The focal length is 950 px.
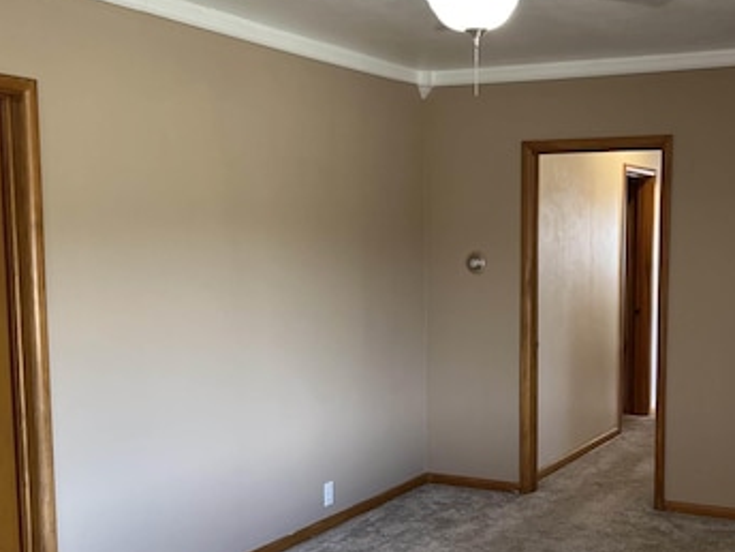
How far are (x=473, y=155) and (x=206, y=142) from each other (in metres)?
1.95

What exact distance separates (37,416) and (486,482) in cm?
296

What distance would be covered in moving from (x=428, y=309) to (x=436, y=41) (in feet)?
5.58

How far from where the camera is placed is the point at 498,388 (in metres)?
5.63

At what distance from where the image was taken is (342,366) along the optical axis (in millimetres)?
5103

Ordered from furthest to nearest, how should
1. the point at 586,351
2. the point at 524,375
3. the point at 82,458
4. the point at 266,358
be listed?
the point at 586,351, the point at 524,375, the point at 266,358, the point at 82,458

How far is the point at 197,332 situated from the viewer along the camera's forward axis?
4.19 m

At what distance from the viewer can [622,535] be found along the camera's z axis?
4.71 metres

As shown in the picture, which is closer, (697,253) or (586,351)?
(697,253)

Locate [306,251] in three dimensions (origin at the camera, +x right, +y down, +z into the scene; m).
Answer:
(-0.29, -0.12, 4.83)

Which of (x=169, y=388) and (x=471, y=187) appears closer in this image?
(x=169, y=388)

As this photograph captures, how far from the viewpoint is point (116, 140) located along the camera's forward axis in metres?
3.83

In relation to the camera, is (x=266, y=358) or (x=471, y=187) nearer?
(x=266, y=358)

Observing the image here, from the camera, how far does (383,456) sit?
5.46 m

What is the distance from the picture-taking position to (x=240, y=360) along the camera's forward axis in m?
4.42

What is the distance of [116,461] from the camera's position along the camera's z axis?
3826mm

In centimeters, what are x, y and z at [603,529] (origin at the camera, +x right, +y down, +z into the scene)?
(124, 133, 483)

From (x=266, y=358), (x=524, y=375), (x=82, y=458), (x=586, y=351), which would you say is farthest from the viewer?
(x=586, y=351)

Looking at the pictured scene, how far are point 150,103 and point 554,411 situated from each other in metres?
3.35

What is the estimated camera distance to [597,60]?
518 centimetres

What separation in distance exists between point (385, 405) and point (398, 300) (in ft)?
2.02

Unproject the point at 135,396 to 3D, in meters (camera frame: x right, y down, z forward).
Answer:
(-0.91, 0.48, 3.90)

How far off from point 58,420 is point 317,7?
6.40 ft
